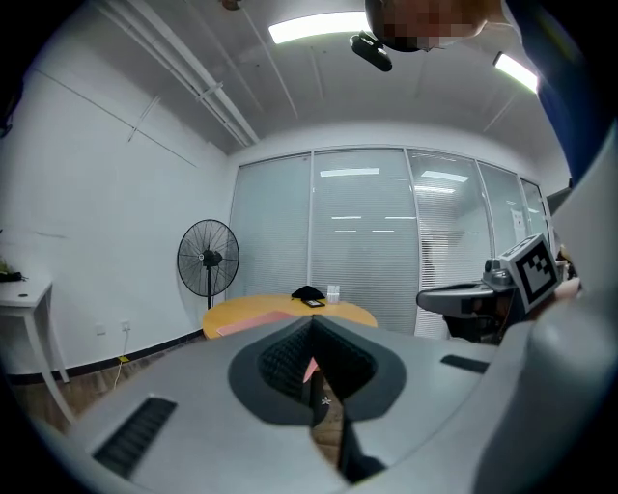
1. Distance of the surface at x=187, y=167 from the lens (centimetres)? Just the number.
121.5
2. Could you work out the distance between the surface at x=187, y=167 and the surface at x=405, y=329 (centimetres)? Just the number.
277.9
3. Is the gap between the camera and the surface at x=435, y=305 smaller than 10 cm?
no
